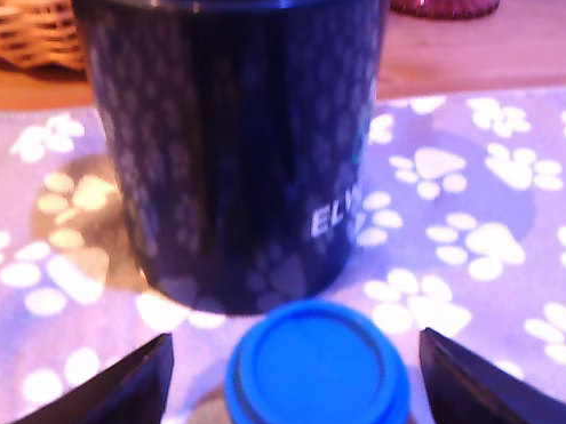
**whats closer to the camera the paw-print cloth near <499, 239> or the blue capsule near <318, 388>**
That's the blue capsule.

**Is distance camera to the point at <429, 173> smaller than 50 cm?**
Yes.

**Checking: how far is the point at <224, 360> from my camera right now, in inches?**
The camera is 5.8 in from the point at <224, 360>.

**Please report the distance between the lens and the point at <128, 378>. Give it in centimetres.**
It's 10.0 cm away.

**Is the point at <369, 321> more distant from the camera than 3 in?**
Yes.

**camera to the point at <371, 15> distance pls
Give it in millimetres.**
122 mm from the camera.

